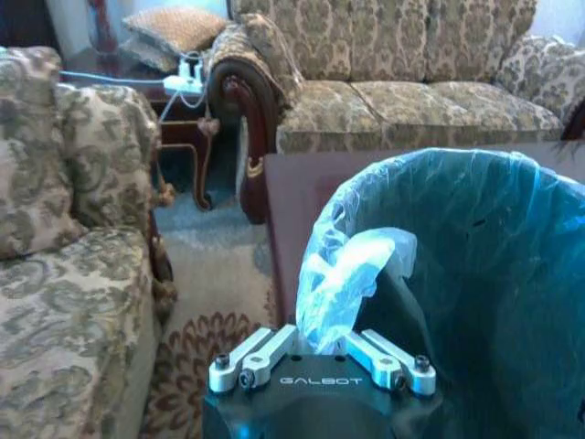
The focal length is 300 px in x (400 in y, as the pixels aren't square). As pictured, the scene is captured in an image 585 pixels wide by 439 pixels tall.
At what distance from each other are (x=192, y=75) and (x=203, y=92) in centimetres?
12.2

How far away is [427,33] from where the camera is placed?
1925mm

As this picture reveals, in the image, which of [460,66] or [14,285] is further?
[460,66]

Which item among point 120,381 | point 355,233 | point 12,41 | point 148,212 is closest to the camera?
point 355,233

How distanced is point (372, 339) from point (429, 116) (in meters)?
1.575

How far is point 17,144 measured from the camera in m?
0.709

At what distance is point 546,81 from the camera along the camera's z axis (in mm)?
1752

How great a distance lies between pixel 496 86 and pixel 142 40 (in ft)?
7.421

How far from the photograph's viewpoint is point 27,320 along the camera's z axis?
23.81 inches

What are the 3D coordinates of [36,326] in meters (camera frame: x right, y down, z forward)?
(-0.534, 0.163, 0.599)

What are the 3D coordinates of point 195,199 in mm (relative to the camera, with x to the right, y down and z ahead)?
(-538, -84, 1562)

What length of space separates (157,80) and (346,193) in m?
1.549

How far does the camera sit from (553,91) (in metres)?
1.703

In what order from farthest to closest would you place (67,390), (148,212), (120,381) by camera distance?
(148,212), (120,381), (67,390)

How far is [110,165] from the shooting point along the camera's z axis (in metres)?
0.834

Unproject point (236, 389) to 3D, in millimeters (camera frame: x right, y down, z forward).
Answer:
(-25, 52, 120)

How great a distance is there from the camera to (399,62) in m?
1.927

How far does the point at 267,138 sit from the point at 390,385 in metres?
1.372

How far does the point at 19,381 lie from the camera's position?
0.527 meters

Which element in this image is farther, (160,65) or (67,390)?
(160,65)

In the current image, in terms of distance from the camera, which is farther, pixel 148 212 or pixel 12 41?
pixel 12 41

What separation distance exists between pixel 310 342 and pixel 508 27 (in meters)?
2.503

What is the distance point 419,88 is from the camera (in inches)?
71.88
